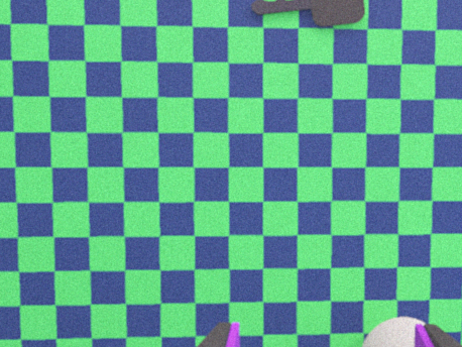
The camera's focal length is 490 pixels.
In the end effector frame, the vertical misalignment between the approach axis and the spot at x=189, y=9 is eleven centimetres up.
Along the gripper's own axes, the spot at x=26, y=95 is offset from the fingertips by fourteen centimetres to the left, seven centimetres up and eleven centimetres forward.
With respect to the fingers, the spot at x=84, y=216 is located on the left.
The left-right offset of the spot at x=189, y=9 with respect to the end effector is six centimetres to the left.
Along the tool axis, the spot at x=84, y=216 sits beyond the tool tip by ten centimetres.
